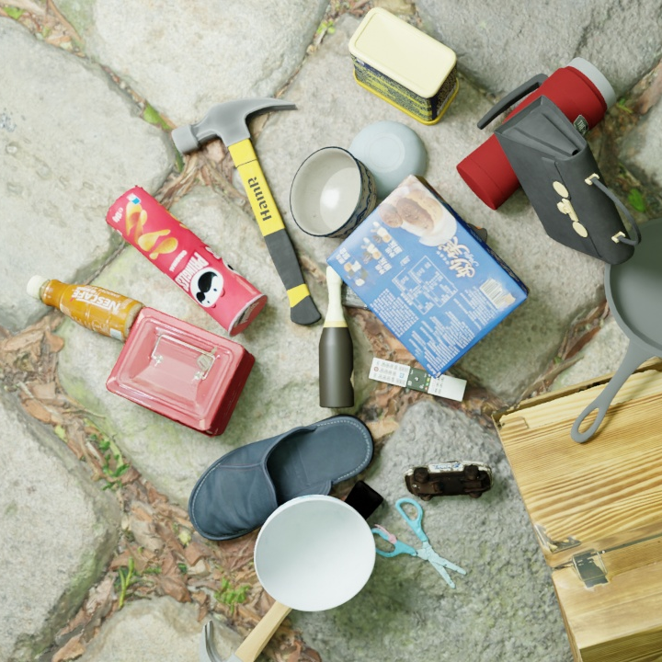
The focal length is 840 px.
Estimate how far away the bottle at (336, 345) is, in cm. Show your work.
Edge pixels: (331, 267), (330, 408)
Physical span across the line of sight ≈ 18.4 cm
Span in pixels = √((331 − 330)² + (408 − 267)²) = 141 px
Depth = focal length × physical span ÷ span in pixels = 840 × 18.4 ÷ 141 = 109.6 cm
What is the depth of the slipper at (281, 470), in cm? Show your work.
Edge pixels: (189, 517), (369, 429)
Physical span across the line of sight ≈ 25.6 cm
Span in pixels = √((369 − 189)² + (517 − 429)²) = 200 px
Depth = focal length × physical span ÷ span in pixels = 840 × 25.6 ÷ 200 = 107.5 cm
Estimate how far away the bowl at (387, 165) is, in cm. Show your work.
Edge pixels: (370, 123), (404, 179)
Physical span across the line of sight ≈ 8.6 cm
Span in pixels = √((404 − 370)² + (179 − 123)²) = 66 px
Depth = focal length × physical span ÷ span in pixels = 840 × 8.6 ÷ 66 = 109.5 cm
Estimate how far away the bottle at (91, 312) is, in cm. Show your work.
Edge pixels: (27, 284), (133, 321)
Physical span across the line of sight ≈ 15.3 cm
Span in pixels = √((133 − 27)² + (321 − 284)²) = 112 px
Depth = focal length × physical span ÷ span in pixels = 840 × 15.3 ÷ 112 = 114.8 cm
